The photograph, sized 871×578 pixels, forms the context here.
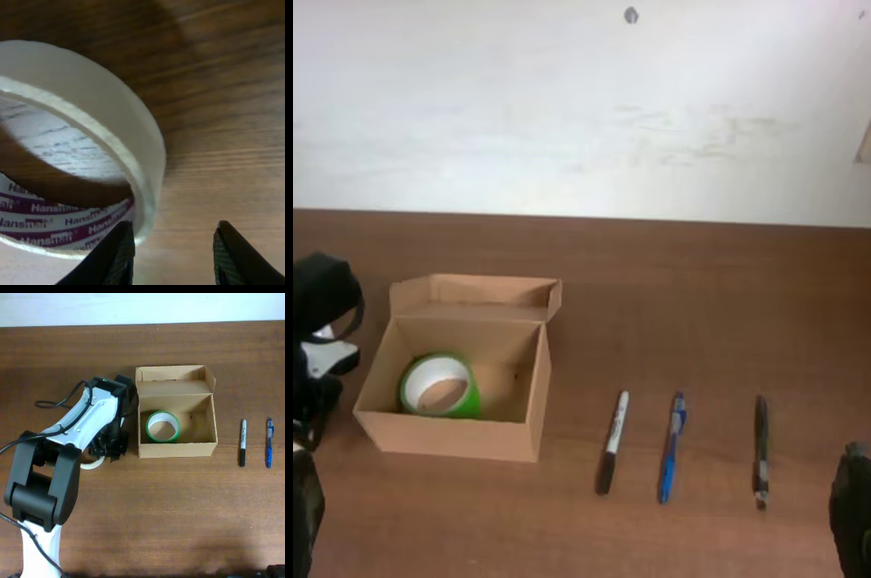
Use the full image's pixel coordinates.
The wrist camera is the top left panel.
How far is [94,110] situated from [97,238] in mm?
72

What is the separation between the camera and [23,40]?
89 millimetres

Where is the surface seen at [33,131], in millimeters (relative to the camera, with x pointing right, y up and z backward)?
(-44, 5, -113)

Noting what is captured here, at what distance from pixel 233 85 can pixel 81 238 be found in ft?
0.312

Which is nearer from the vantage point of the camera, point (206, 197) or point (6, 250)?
point (206, 197)

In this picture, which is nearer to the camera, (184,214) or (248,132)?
(248,132)

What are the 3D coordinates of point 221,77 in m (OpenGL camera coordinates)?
(0.026, 0.021, -0.081)

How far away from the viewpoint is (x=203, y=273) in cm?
16.3

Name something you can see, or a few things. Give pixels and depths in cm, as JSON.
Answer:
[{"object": "white roll", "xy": [67, 103], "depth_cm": 6.9}]

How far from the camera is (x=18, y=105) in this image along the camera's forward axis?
0.106m

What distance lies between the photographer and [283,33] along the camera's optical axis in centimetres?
6.8

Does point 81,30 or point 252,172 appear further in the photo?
point 252,172

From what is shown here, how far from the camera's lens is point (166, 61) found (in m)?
0.082

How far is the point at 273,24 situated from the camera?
0.221 feet

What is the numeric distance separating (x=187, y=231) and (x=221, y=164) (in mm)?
53

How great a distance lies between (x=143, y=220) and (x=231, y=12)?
71 millimetres

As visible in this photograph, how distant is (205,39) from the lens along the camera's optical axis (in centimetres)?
7.5

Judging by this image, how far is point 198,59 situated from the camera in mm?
79
